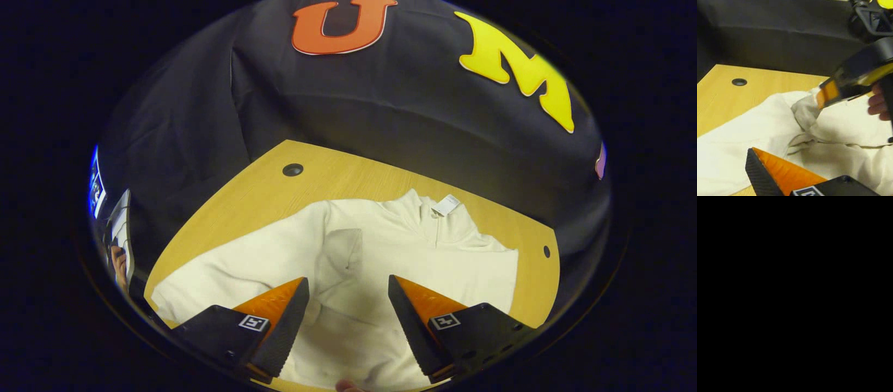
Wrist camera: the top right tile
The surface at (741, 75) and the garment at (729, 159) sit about sixteen inches from each other.
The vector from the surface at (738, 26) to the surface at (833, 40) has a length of fifteen inches.
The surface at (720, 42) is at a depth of twenty-six inches.
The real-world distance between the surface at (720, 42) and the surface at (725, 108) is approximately fifteen inches.
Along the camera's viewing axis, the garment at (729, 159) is twelve inches out.
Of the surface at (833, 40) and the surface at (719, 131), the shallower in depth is the surface at (719, 131).
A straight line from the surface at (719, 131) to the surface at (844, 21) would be twenty-four inches long.
